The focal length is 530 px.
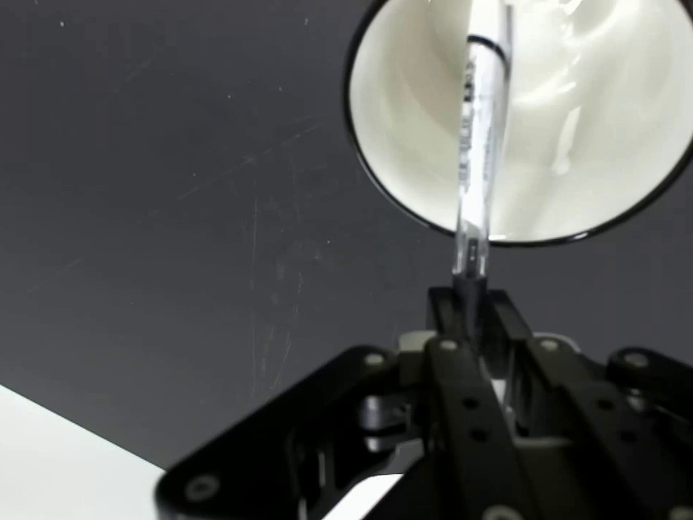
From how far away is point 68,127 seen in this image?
318mm

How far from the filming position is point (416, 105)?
0.158m

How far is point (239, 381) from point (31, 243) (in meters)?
0.214

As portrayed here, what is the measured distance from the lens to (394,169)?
0.175 meters

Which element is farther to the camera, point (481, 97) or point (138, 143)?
point (138, 143)

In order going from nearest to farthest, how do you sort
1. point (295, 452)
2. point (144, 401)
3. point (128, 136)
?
1. point (295, 452)
2. point (128, 136)
3. point (144, 401)

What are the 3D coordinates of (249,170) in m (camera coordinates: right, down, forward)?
(-0.055, -0.051, 0.307)

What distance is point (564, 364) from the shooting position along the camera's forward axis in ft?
0.385

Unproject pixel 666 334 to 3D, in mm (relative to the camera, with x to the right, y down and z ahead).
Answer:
(199, 46, 318)

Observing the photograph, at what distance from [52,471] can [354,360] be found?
4.455 feet

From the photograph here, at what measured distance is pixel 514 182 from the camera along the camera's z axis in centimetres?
15.8

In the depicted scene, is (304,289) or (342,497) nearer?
(342,497)

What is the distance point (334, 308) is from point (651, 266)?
0.208 metres

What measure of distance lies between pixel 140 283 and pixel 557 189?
35.6 centimetres

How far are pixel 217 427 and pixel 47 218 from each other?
1.078 feet

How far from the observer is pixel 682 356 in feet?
1.082

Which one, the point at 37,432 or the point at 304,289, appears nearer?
the point at 304,289

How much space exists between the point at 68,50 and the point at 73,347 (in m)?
0.363

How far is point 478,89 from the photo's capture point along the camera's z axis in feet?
0.443

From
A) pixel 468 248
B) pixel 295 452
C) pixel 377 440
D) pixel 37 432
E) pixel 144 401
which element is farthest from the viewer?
pixel 37 432

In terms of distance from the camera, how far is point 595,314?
32.2 centimetres

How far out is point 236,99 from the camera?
0.893 feet

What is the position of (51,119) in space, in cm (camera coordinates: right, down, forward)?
(-16.9, -8.1, 31.6)
